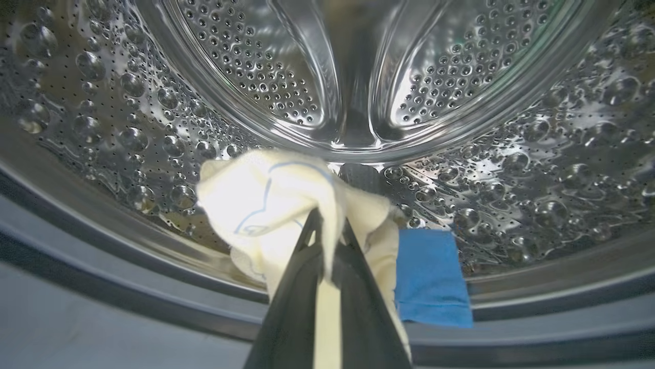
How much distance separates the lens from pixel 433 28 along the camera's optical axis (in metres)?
0.290

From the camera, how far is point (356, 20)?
0.285 meters

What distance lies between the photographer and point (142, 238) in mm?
151

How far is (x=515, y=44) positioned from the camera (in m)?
0.297

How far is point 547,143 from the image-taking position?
0.847 ft

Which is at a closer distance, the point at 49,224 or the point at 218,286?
the point at 49,224

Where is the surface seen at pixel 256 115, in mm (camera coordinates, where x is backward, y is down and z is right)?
(-396, -97, -112)

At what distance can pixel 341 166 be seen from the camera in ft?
1.278

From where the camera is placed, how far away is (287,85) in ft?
1.189

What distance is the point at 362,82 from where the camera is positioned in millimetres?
341

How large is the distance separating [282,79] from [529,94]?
1.049 ft

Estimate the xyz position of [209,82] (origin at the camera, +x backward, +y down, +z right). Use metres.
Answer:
(-0.357, -0.135, -0.169)

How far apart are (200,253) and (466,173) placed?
30.6 cm

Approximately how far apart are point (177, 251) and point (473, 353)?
18.9 centimetres

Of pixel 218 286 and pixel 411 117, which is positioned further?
pixel 411 117

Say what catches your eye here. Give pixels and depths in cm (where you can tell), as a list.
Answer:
- grey gasket [102,277]: 12.7 cm
- pale yellow garment [266,200]

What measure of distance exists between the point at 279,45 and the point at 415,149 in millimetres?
245

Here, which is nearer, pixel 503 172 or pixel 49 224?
pixel 49 224
